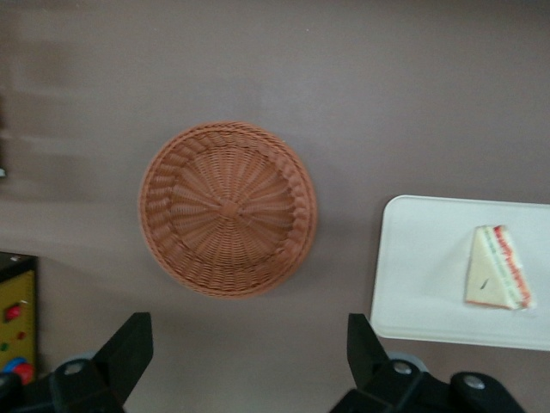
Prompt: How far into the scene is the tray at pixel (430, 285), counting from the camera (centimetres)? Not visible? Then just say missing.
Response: 60.1cm

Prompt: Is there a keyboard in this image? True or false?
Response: false

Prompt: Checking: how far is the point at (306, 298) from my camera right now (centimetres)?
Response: 61.7cm

